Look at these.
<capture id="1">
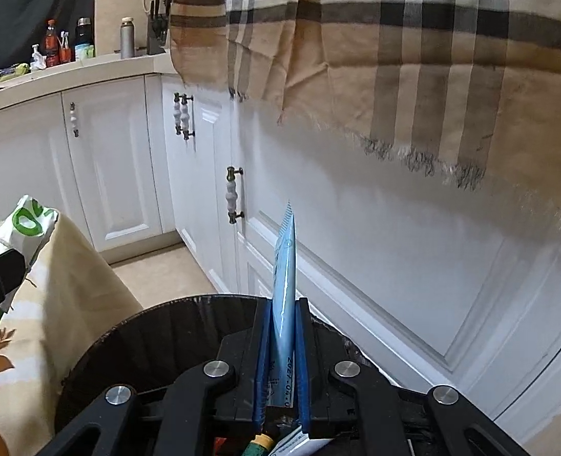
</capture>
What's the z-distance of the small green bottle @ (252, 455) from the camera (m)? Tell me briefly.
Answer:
Maybe 0.257 metres.
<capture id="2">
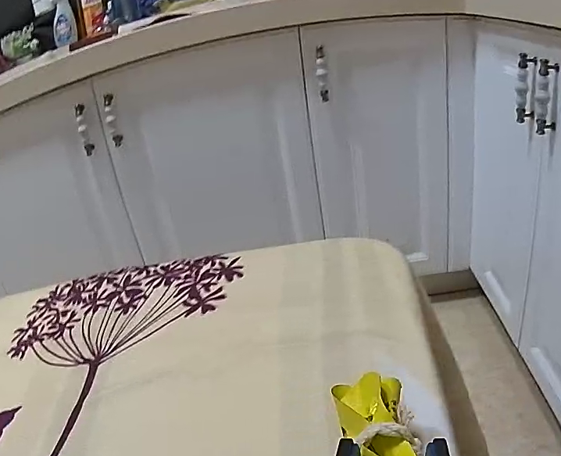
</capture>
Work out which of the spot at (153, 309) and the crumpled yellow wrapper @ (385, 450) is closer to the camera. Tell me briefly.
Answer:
Closer: the crumpled yellow wrapper @ (385, 450)
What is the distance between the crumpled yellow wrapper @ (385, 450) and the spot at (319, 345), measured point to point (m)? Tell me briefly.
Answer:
Close to 0.111 metres.
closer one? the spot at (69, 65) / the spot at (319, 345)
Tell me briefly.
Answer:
That would be the spot at (319, 345).
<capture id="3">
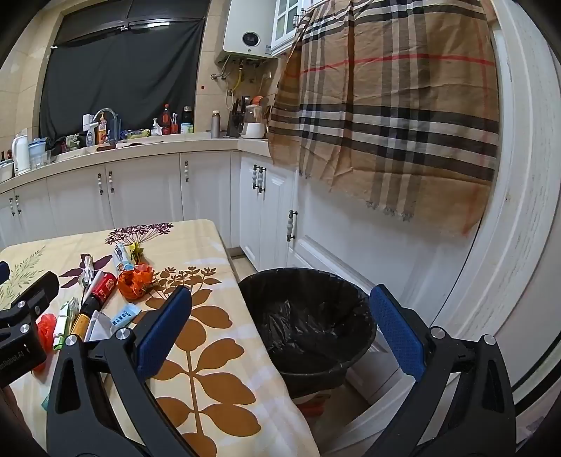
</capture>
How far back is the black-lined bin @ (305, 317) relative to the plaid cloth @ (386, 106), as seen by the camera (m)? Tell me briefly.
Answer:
Roughly 0.136 metres farther from the camera.
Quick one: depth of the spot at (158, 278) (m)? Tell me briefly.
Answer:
That's 0.290 metres.
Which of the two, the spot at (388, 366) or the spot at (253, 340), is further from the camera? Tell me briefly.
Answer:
I think the spot at (388, 366).
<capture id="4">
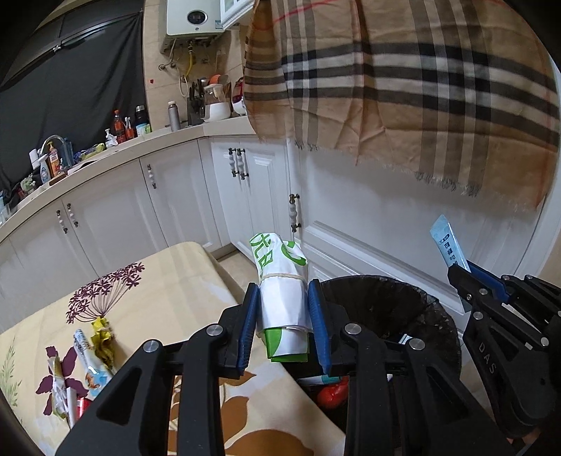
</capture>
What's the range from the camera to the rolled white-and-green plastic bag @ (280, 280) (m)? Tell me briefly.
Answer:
Close to 0.116 metres.
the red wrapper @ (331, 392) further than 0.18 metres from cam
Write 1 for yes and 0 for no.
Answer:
1
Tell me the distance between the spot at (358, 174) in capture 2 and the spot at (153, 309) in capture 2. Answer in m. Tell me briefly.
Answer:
Around 0.824 metres, point to point.
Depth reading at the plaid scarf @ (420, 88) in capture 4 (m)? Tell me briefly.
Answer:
0.193 metres.
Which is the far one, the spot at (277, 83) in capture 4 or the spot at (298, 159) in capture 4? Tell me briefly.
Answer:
The farther one is the spot at (298, 159) in capture 4.
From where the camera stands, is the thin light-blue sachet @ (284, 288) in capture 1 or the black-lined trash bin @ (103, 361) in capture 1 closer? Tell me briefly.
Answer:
Closer: the thin light-blue sachet
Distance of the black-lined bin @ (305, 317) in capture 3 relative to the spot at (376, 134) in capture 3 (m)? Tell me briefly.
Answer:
Around 0.420 metres.
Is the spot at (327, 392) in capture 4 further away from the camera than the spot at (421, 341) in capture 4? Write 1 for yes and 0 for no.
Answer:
1
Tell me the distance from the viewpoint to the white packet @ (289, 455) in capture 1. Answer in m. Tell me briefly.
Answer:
Its depth is about 0.236 metres.
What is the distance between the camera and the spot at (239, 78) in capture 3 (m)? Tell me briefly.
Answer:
It's about 1.364 metres away.
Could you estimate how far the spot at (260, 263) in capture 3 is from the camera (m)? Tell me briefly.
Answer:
That's 1.157 metres.
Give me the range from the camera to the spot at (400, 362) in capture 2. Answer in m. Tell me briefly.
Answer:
That's 0.199 metres.
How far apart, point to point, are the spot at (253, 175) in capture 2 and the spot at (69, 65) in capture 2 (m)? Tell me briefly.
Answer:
Roughly 0.481 metres.
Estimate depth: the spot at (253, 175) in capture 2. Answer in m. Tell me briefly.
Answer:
Its depth is about 1.052 metres.
